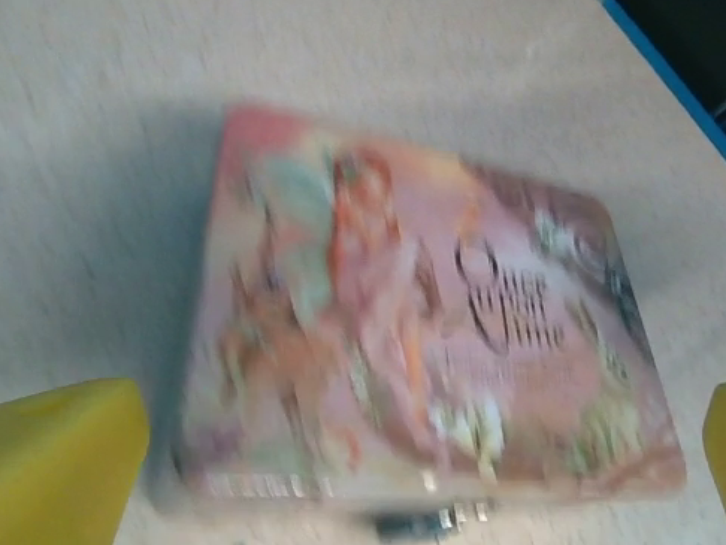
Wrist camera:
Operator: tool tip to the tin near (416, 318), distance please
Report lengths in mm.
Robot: The tin near (416, 318) is 174 mm away.
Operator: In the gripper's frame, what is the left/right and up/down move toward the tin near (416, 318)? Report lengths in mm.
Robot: The gripper should go 4 mm to the left and 97 mm down.
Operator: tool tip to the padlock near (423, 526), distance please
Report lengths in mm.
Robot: The padlock near (423, 526) is 247 mm away.
